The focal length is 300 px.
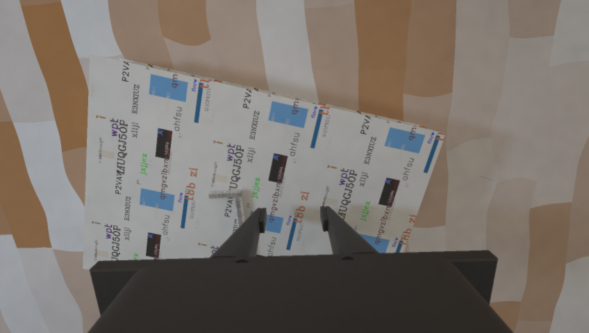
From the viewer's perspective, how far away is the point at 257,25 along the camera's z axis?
0.17 metres

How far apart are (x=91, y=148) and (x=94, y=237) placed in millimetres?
54

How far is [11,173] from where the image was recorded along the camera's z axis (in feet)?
0.64

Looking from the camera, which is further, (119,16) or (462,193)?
(462,193)

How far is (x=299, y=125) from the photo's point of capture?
6.19 inches

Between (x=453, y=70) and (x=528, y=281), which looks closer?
(x=453, y=70)

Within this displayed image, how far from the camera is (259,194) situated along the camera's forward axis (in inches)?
6.61

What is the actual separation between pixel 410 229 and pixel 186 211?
0.416 ft

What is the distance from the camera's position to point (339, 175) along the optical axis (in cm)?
16.4

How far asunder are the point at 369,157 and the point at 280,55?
76mm

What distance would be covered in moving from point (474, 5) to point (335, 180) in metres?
0.12

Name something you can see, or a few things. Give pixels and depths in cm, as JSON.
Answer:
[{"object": "book", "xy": [246, 148], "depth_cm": 16.1}, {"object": "hex key", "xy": [237, 200], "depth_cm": 16.5}]

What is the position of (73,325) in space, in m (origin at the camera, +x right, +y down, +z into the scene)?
(-0.164, 0.118, 0.227)

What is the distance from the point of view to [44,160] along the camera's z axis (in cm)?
19.3

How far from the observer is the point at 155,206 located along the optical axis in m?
0.17

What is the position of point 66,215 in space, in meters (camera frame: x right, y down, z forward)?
(-0.152, 0.033, 0.203)

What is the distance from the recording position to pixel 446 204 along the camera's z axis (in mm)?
195
